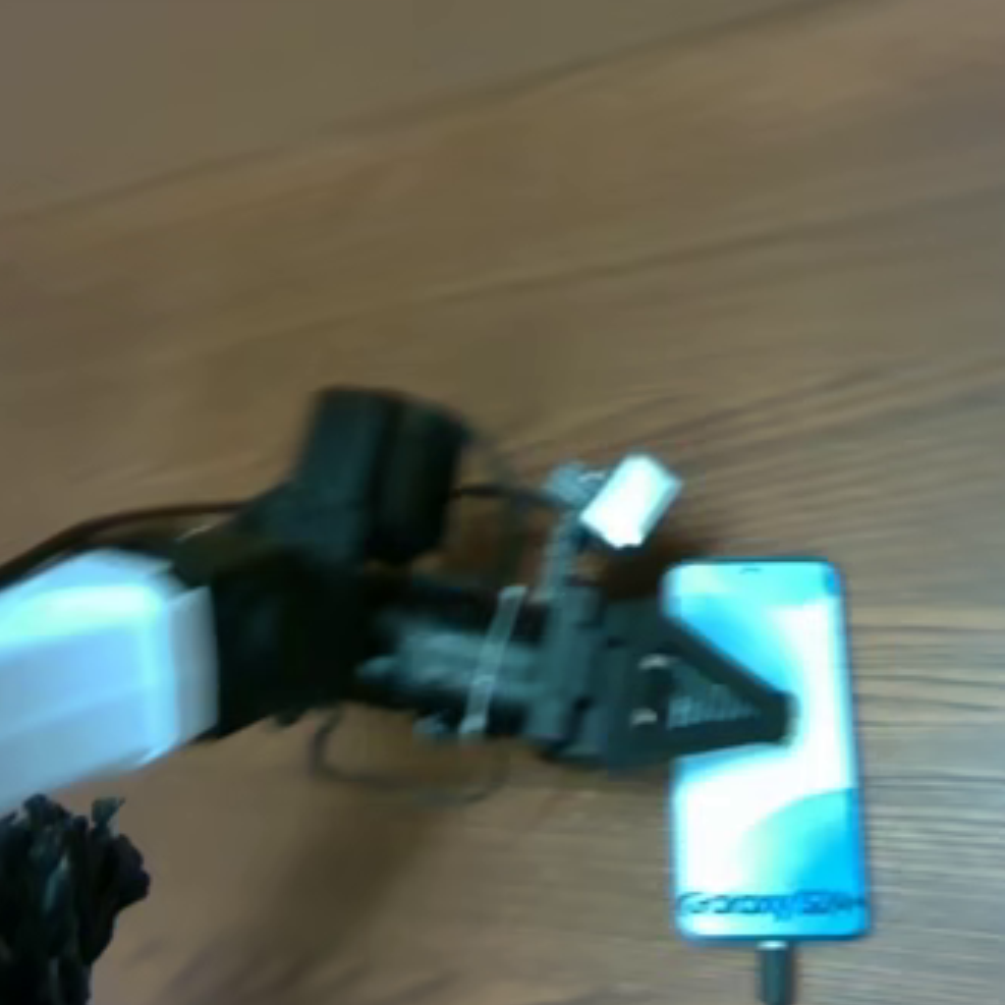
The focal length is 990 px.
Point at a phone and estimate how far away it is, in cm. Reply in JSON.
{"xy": [768, 817], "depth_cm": 40.6}
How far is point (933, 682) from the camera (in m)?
0.417
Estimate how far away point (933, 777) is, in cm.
40.3
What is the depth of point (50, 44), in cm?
66.9
